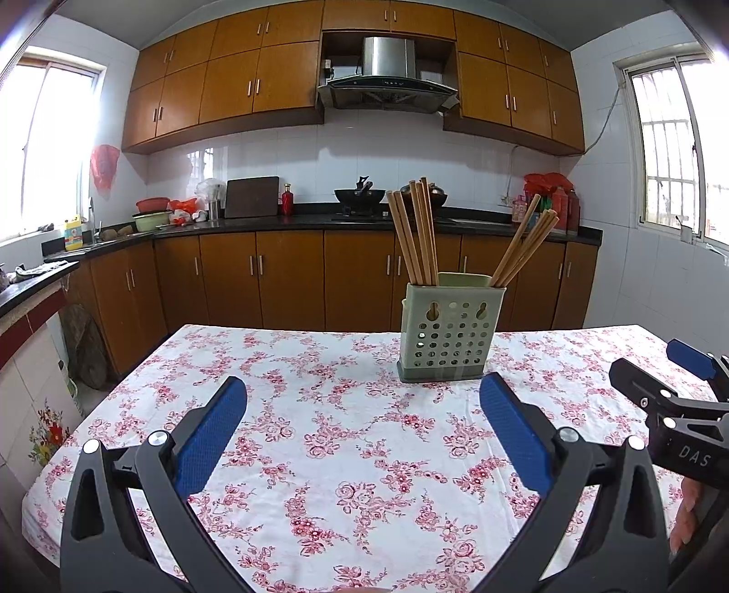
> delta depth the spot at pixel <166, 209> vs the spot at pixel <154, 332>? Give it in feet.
0.9 ft
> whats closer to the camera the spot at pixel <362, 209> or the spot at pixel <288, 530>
the spot at pixel <288, 530>
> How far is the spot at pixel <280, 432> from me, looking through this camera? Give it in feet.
0.9 ft
